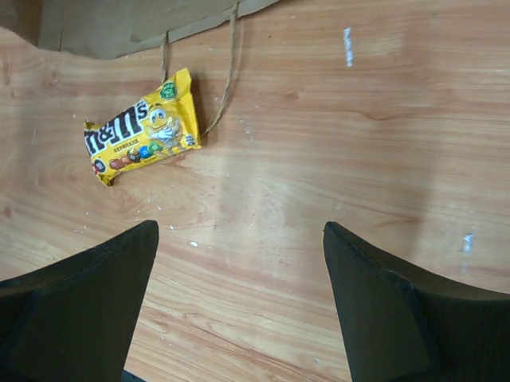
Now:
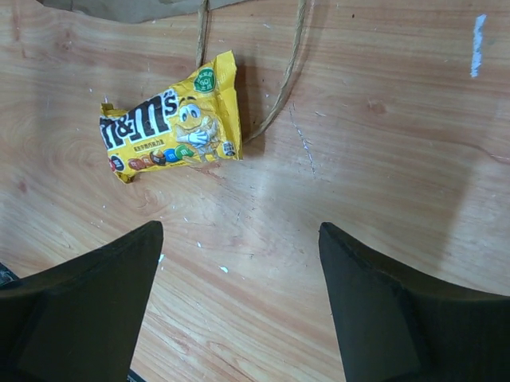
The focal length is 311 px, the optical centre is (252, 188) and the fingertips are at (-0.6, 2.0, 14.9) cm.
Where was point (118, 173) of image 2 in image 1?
[100, 176]
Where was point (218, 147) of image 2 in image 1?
[181, 140]
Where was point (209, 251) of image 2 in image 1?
[180, 231]
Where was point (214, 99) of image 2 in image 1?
[176, 104]
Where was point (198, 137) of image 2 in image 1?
[165, 133]
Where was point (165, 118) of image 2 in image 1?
[138, 122]
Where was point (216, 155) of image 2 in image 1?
[180, 147]
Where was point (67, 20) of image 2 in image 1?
[53, 63]
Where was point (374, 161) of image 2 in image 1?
[296, 133]
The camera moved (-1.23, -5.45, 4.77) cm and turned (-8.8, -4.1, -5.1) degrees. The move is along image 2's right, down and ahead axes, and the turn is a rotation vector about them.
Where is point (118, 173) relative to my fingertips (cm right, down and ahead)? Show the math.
Match in image 1: (100, 176)
Lens distortion: small
Without the rotation = (100, 176) rotated by (8.8, 4.1, 5.1) degrees = (128, 116)
Parallax in y = 116 - 173 = -57 px
Pixels from centre = 116 - 188 = -72 px
Depth = (focal length * move down - pixels from centre * move ahead) / parallax = (311 * (-5.45) - (-72) * 4.77) / (-57) = (-1694.95 - (-343.44)) / (-57) = -1351.51 / (-57) = 23.7 cm
Right of the camera = (x - centre x) * depth / focal length = (118 - 252) * 23.7 / 311 = -10.2 cm
Down from the camera = (y - centre y) * depth / focal length = (173 - 188) * 23.7 / 311 = -1.1 cm
From the fingertips = (right, down, depth) - fingertips = (-10.2, -1.1, 23.7) - (-0.6, 2.0, 14.9) = (-9.6, -3.1, 8.8) cm
Between the fingers? no
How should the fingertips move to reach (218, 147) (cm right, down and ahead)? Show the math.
Match in image 1: (181, 140)
Lens distortion: small
Without the rotation = (181, 140) rotated by (8.8, 4.1, 5.1) degrees = (209, 85)
Parallax in y = 85 - 147 = -62 px
Pixels from centre = 85 - 188 = -103 px
Depth = (focal length * move down - pixels from centre * move ahead) / parallax = (311 * (-5.45) - (-103) * 4.77) / (-62) = (-1694.95 - (-491.31)) / (-62) = -1203.64 / (-62) = 19.4 cm
Right of the camera = (x - centre x) * depth / focal length = (218 - 252) * 19.4 / 311 = -2.1 cm
Down from the camera = (y - centre y) * depth / focal length = (147 - 188) * 19.4 / 311 = -2.6 cm
From the fingertips = (right, down, depth) - fingertips = (-2.1, -2.6, 19.4) - (-0.6, 2.0, 14.9) = (-1.5, -4.6, 4.5) cm
Between the fingers? no
